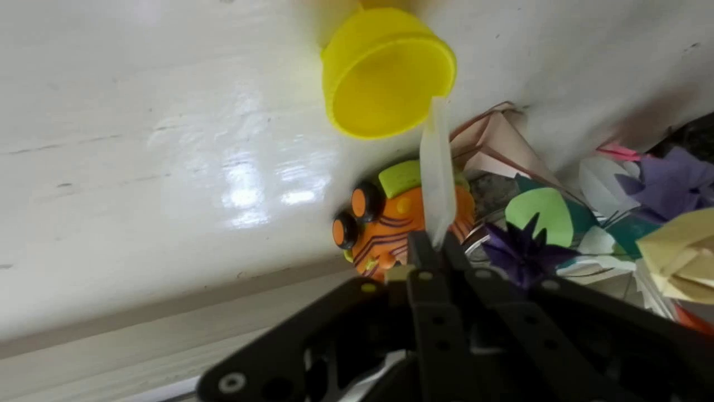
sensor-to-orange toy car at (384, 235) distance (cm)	29
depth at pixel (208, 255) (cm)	33
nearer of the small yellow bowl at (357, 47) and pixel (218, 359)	small yellow bowl at (357, 47)
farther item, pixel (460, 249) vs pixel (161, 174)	pixel (161, 174)
